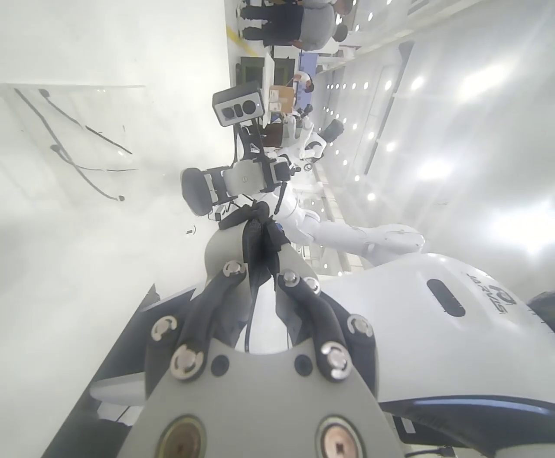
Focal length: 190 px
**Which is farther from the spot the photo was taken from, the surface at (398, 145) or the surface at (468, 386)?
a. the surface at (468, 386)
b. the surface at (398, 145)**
b. the surface at (398, 145)

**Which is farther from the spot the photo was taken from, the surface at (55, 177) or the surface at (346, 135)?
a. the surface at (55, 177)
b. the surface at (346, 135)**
b. the surface at (346, 135)

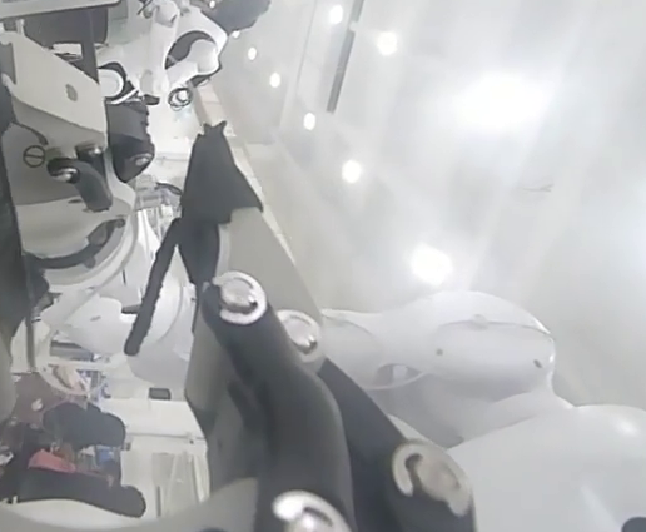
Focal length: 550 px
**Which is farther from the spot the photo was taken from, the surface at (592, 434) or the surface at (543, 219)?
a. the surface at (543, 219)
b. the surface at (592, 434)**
a. the surface at (543, 219)

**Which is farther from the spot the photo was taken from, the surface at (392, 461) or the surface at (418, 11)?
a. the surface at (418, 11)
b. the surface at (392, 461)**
a. the surface at (418, 11)

